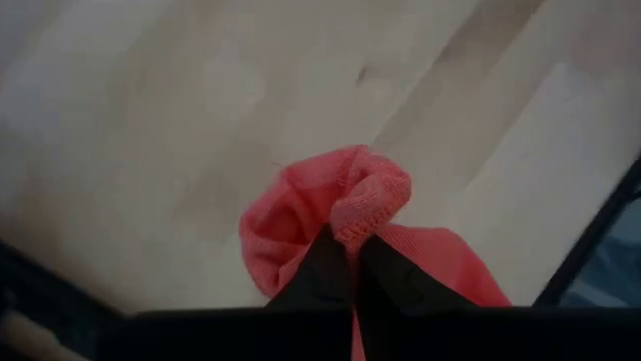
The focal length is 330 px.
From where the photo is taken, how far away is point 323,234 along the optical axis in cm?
9.8

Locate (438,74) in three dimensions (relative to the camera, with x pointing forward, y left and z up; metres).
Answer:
(0.254, -0.092, 0.082)

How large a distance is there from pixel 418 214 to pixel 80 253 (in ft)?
0.794

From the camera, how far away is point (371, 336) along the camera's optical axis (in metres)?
0.079

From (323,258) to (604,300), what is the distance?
0.364 metres

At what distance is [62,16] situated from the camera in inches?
8.01

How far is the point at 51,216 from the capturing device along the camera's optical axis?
21.1 centimetres

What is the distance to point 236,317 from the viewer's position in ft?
0.115

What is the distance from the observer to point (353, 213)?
0.301ft

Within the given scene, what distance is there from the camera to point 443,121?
0.258 m

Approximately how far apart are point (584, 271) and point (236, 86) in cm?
34.4

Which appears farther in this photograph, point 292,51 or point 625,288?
point 625,288

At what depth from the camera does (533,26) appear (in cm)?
26.7

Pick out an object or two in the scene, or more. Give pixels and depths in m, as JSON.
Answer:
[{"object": "red-orange sock", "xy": [345, 215], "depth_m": 0.093}]

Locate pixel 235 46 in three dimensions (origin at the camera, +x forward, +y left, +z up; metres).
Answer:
(0.224, 0.058, 0.091)

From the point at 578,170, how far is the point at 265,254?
0.996 feet

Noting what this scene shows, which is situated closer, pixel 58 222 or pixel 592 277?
pixel 58 222

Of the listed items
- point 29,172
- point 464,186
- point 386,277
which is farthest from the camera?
point 464,186
